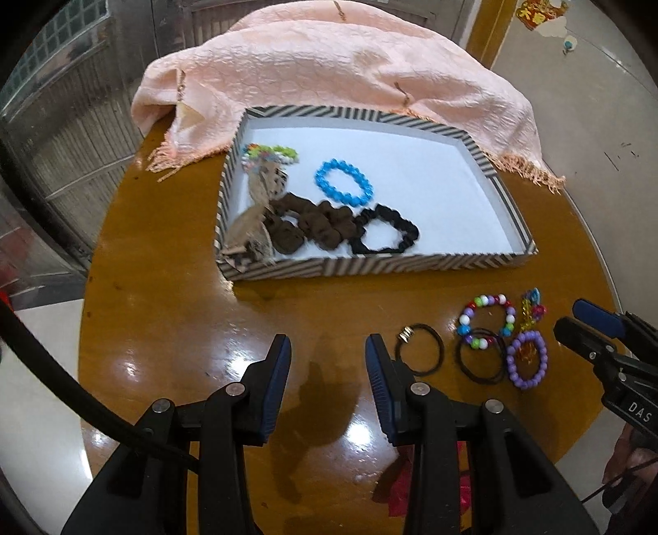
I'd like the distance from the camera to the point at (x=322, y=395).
Looks like 6.9in.
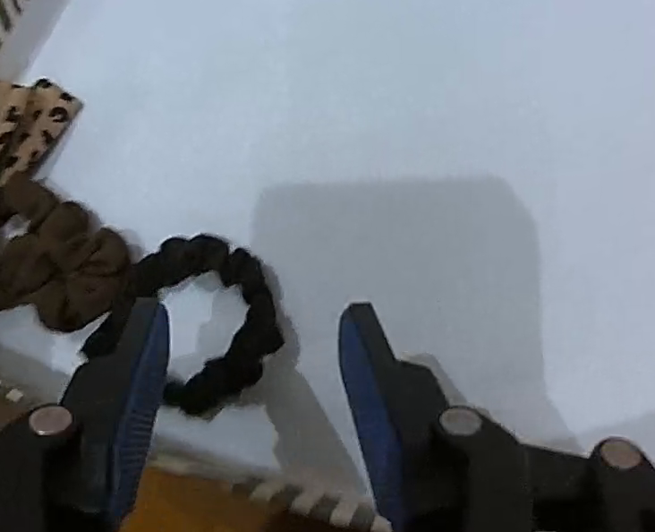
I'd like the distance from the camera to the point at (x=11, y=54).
Looks like 8.9in.
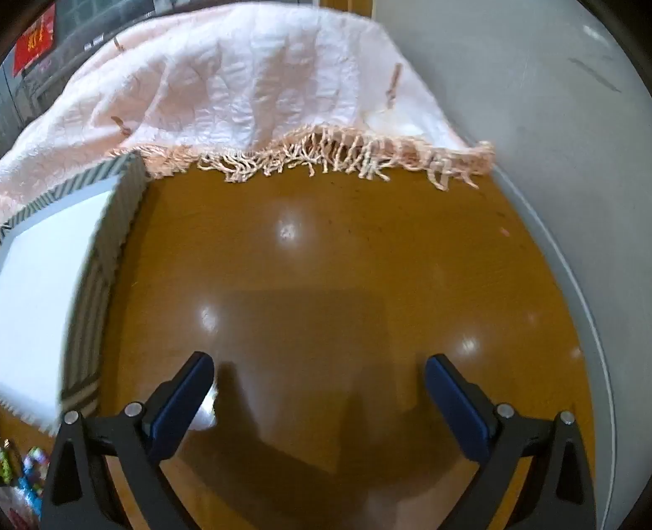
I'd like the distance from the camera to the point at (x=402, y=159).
Looks like 7.6in.
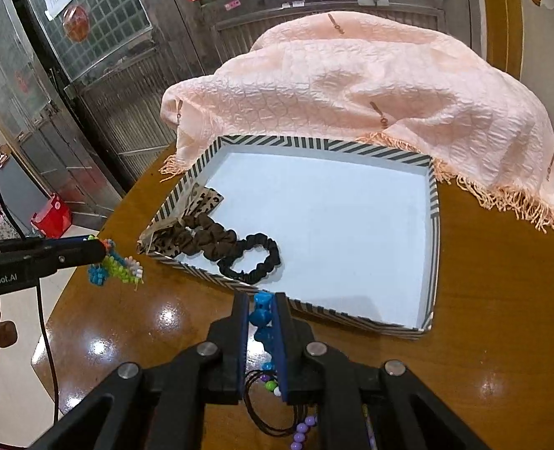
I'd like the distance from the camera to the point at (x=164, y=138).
Looks like 39.4in.
